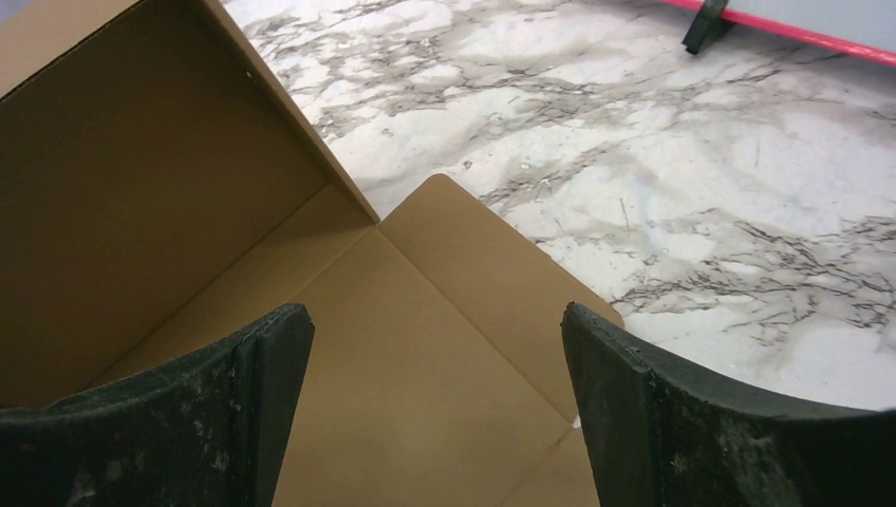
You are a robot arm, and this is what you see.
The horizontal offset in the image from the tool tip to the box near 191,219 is 15.6 centimeters to the left.
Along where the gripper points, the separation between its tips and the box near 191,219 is 11.9 centimeters.
